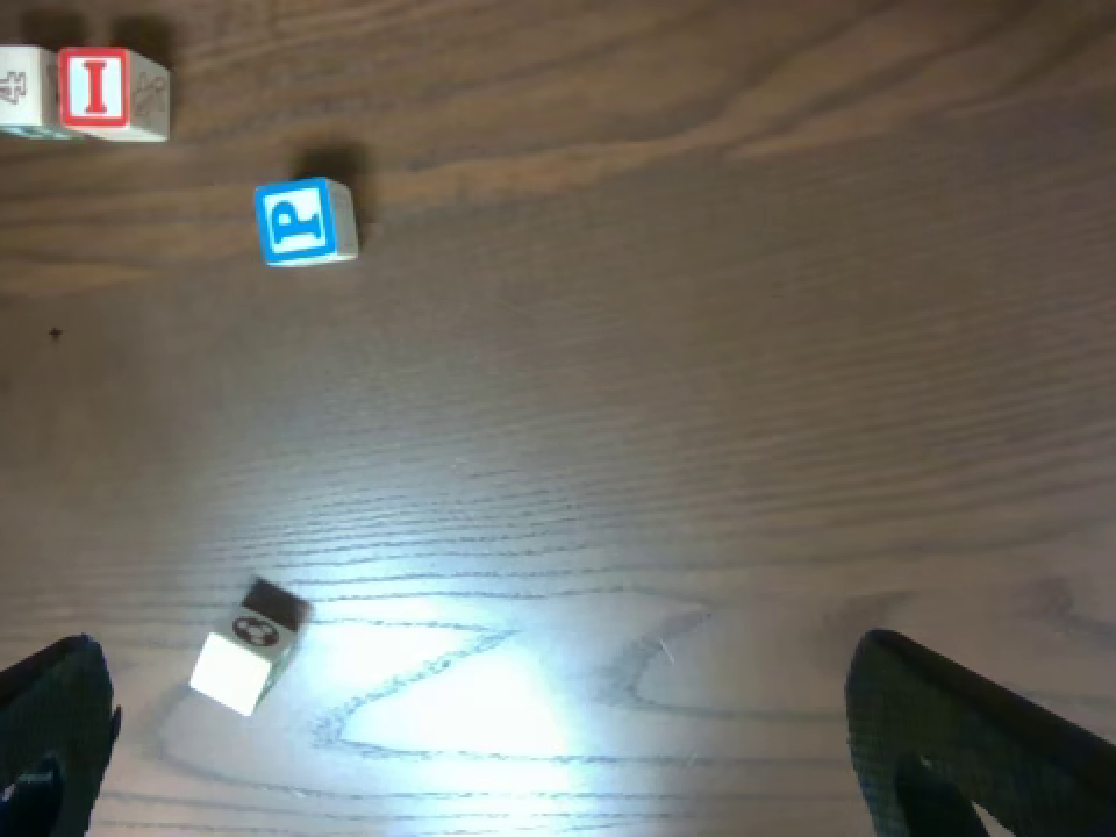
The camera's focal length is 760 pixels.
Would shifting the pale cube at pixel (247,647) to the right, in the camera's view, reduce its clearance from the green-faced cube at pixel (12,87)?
No.
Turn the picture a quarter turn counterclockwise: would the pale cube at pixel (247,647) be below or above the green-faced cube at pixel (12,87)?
Above.
